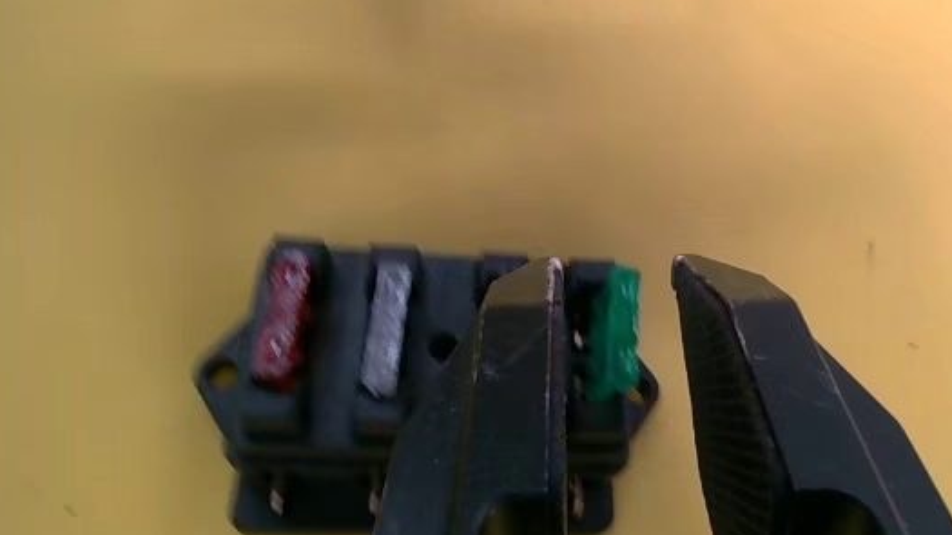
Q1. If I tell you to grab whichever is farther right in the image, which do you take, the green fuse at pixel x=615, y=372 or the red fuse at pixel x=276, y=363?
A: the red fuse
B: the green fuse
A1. B: the green fuse

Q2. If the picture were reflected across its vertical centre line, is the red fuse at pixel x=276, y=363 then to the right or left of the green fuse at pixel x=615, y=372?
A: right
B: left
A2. A: right

